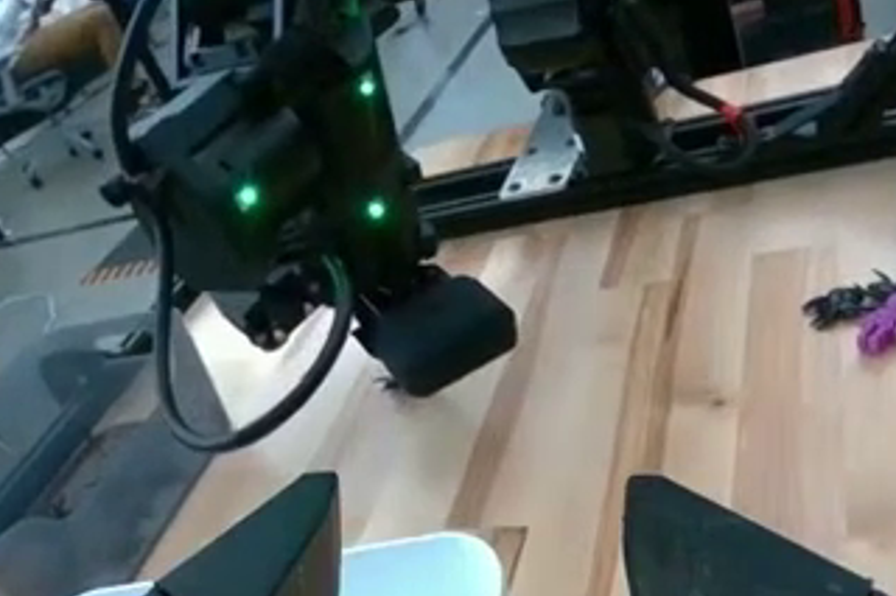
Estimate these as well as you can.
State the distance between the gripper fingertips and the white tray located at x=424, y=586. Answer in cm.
21.8 cm
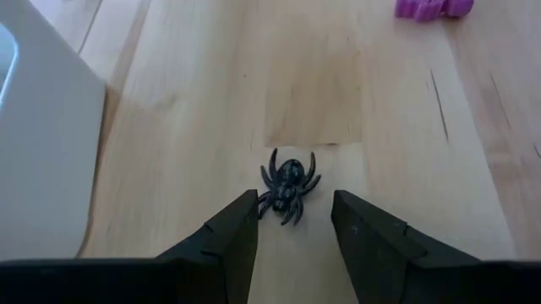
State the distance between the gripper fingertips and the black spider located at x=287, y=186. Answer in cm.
0.8 cm
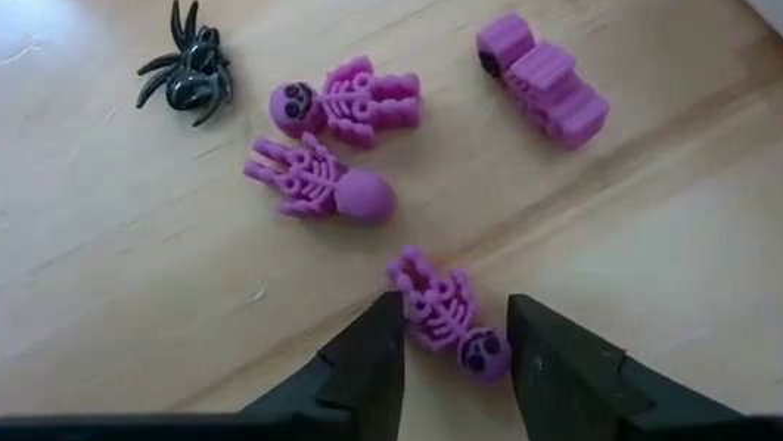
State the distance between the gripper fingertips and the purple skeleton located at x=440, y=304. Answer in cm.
0.7 cm
